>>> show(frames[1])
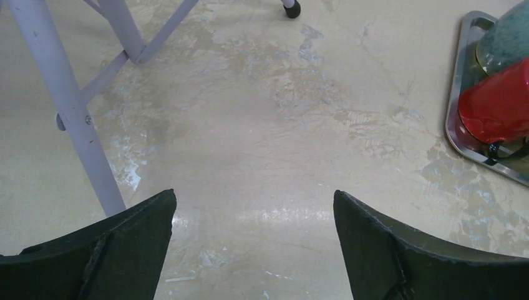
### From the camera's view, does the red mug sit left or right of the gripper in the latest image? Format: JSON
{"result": "right"}

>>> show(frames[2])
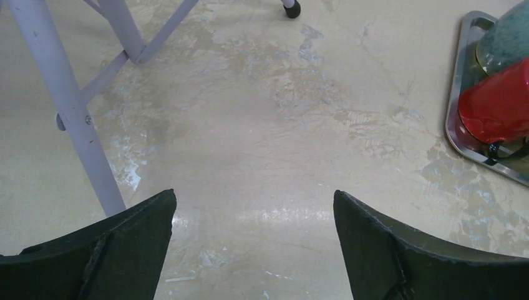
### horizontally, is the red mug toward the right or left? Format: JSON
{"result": "right"}

